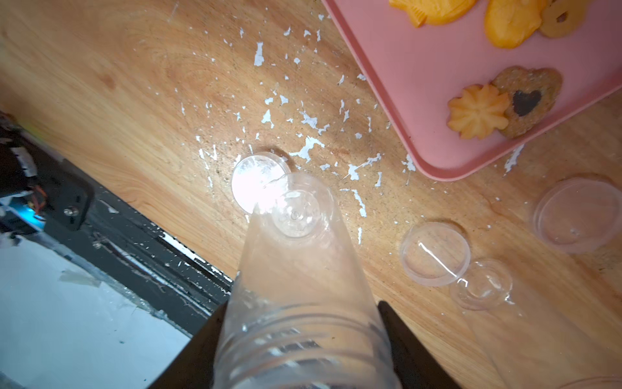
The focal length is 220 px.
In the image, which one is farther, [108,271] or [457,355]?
[108,271]

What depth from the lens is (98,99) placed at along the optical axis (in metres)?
0.247

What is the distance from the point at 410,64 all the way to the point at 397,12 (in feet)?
0.131

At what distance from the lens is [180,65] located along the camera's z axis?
0.734 ft

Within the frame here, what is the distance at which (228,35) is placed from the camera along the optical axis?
0.688ft

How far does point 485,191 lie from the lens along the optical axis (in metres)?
0.212

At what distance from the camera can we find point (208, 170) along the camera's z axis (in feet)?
0.819

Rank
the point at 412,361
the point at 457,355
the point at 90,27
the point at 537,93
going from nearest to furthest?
the point at 412,361 → the point at 537,93 → the point at 90,27 → the point at 457,355

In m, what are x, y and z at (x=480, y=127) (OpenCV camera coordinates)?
(0.149, -0.049, 0.184)

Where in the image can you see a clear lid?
[252, 179]

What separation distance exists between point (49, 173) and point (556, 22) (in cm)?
53.7

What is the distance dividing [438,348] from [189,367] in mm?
312

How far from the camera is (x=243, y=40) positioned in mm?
209

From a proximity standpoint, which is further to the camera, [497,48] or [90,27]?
[90,27]

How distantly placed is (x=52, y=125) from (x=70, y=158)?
40mm

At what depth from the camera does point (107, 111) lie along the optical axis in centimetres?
24.9

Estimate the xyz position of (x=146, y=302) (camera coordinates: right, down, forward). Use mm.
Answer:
(-231, 154, 319)

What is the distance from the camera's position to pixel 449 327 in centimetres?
25.5
